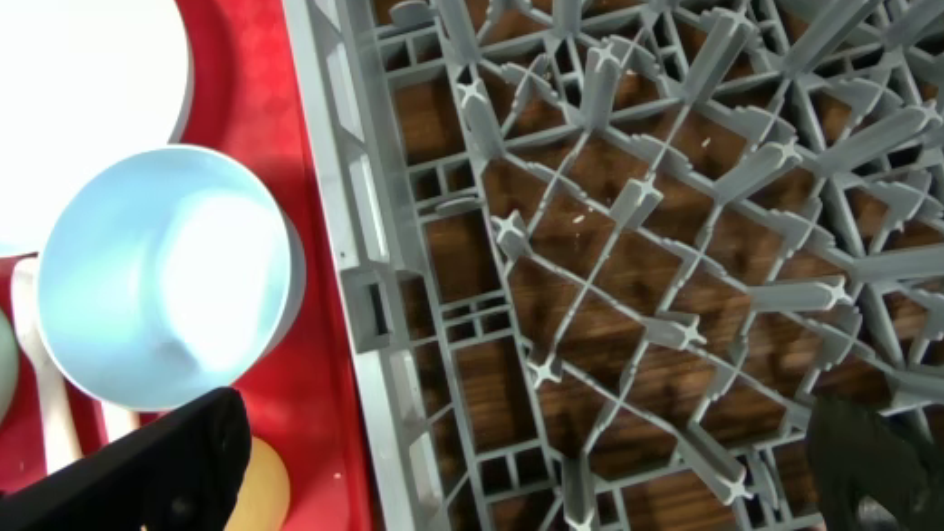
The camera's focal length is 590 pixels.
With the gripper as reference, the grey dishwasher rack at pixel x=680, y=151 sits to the right.
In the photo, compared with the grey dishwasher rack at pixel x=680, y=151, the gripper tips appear lower.
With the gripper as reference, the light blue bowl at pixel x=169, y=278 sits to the left.
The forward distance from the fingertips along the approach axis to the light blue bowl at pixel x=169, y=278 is 19 centimeters.
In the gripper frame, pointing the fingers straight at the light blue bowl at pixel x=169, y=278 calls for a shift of 19 centimeters left and 9 centimeters down.
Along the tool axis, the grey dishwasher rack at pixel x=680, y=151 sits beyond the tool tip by 22 centimeters.
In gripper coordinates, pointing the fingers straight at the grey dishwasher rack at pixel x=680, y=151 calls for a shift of 8 centimeters right and 3 centimeters down.
